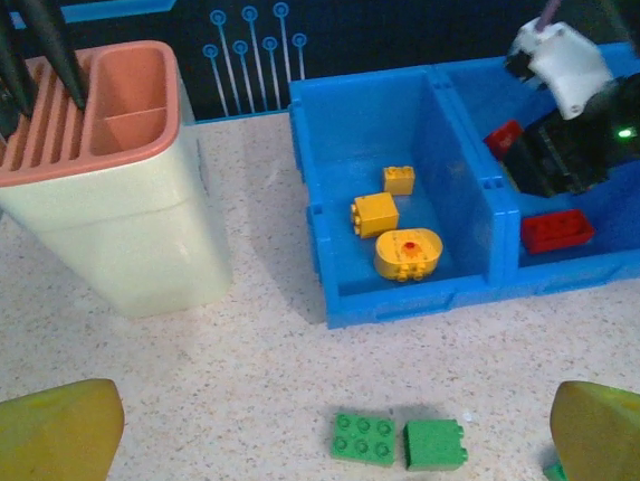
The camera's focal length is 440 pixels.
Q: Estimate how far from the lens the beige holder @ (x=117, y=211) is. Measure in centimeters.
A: roughly 29.7 centimeters
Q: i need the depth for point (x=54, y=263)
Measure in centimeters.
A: roughly 46.8 centimeters
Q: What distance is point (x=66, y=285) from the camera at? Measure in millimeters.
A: roughly 450 millimeters
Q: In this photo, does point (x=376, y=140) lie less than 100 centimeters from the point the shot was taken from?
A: yes
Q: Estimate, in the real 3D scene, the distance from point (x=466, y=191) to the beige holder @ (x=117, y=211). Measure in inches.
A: roughly 11.3 inches
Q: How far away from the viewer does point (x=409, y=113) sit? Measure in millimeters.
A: roughly 480 millimeters
